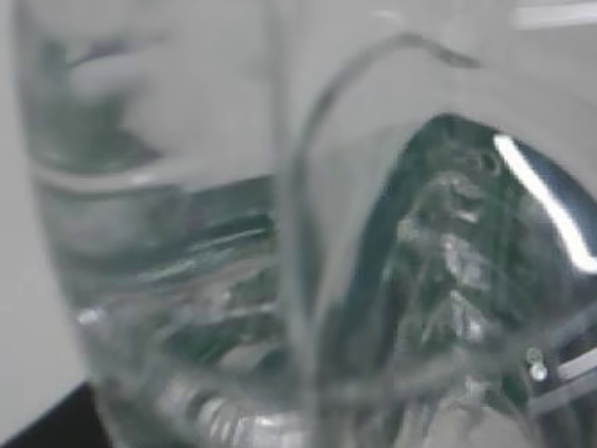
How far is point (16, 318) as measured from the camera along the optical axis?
0.35m

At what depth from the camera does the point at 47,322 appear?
366 millimetres

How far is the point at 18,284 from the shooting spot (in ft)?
1.13

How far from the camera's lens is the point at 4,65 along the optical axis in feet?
1.05
